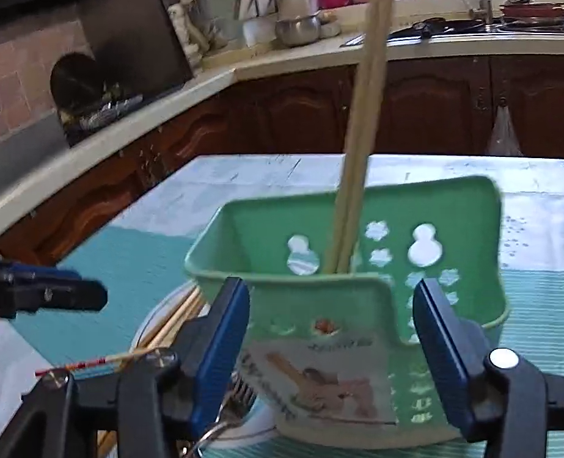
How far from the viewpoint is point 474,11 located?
0.966 m

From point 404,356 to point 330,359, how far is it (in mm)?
31

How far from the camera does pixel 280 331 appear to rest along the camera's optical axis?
14.6 cm

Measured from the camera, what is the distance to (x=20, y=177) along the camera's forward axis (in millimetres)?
562

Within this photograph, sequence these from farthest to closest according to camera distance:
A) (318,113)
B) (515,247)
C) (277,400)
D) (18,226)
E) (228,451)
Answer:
1. (318,113)
2. (18,226)
3. (515,247)
4. (228,451)
5. (277,400)

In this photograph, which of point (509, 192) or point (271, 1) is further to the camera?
point (271, 1)

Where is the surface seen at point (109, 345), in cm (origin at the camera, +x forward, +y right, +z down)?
(32.5, -16.9, 11.5)

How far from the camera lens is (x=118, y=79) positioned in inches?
44.86

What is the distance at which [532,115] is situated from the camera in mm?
744

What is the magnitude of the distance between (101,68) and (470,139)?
1.232 meters

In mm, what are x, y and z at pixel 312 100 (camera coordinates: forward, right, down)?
(982, 80, -351)

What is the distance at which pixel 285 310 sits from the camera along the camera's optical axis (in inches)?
5.37

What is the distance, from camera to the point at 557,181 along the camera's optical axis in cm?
35.8

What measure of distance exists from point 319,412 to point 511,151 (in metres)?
0.866

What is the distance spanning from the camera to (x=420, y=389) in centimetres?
14.8

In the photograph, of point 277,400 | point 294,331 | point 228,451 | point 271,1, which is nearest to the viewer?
point 294,331

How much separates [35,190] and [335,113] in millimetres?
762

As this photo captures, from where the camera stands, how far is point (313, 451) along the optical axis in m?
0.203

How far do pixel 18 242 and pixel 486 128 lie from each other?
1052mm

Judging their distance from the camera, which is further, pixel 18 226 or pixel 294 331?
pixel 18 226

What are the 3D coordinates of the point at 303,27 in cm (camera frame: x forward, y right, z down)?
(115.0, 6.1, -68.5)

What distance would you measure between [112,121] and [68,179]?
0.885 feet

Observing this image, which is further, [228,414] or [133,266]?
[133,266]
